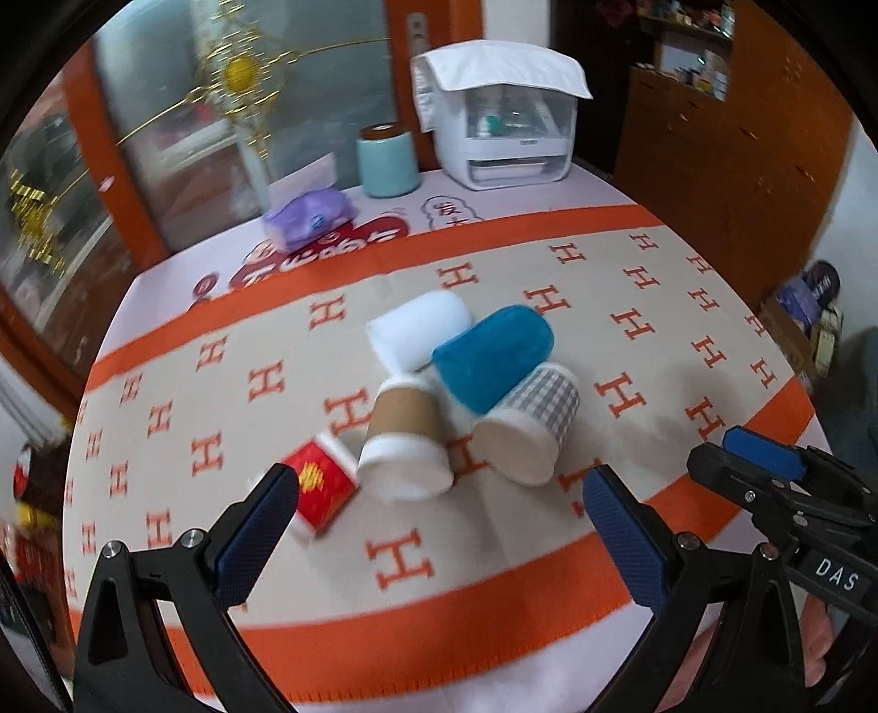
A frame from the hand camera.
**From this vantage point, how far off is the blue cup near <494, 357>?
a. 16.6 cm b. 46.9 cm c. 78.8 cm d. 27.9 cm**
d

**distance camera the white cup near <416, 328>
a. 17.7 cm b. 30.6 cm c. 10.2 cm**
b

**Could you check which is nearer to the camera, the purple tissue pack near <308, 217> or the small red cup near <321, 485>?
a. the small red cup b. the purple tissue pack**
a

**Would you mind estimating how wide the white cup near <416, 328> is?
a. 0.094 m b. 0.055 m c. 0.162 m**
b

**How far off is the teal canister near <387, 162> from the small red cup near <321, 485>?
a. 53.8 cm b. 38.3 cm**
a

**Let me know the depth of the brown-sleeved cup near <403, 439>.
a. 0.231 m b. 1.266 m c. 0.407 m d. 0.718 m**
a

